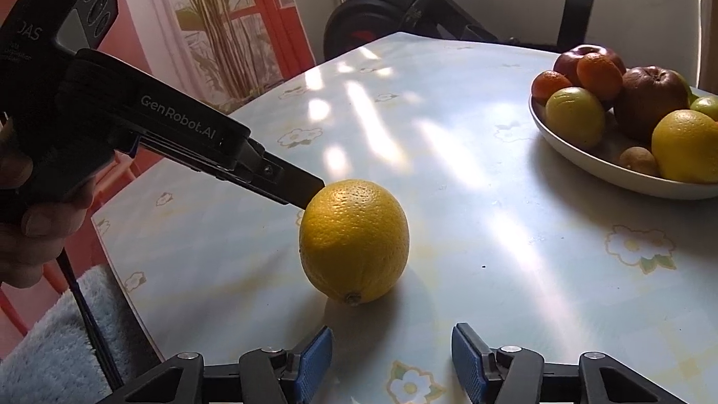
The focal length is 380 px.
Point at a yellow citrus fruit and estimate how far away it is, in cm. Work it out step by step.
Location: (353, 232)
Edges: (354, 179), (354, 304)
Size in pixels = 304 - 179 = 125 px
True size ≈ 5.8 cm
Depth = focal length × true size / size in pixels = 380 × 5.8 / 125 = 17.6 cm
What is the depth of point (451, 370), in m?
0.160
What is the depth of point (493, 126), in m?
0.308
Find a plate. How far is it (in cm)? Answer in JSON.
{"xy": [627, 178], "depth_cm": 19.8}
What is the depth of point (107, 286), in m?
0.259
